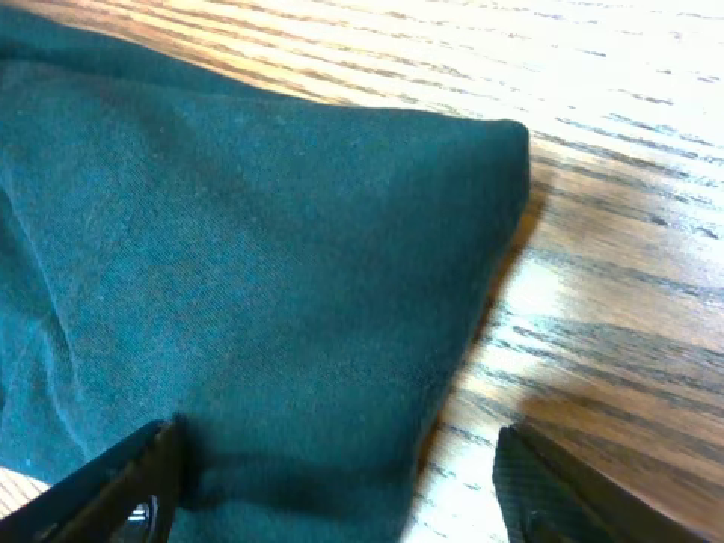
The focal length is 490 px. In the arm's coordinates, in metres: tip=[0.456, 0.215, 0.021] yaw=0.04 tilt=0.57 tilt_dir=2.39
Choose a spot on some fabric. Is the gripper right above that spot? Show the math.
Fabric: pixel (165, 242)
Going straight down, the gripper lands at: (346, 440)
Error right in the image ≈ -0.043 m
Error up in the image ≈ 0.040 m
Image right, in the arm's axes = (cos(yaw), sin(yaw)) = (cos(0.04), sin(0.04)) = (0.999, 0.040)
Image up, in the arm's axes = (-sin(yaw), cos(yaw)) = (-0.040, 0.999)
Move = error right × image right + error up × image up = -0.043 × (0.999, 0.040) + 0.040 × (-0.040, 0.999) = (-0.045, 0.038) m
Goal = tip + move = (0.456, 0.215) + (-0.045, 0.038) = (0.411, 0.253) m
Length of the move = √((-0.045)² + 0.038²) = 0.059 m
Lined up (within 0.02 m)? 0.059 ≥ 0.02, so no
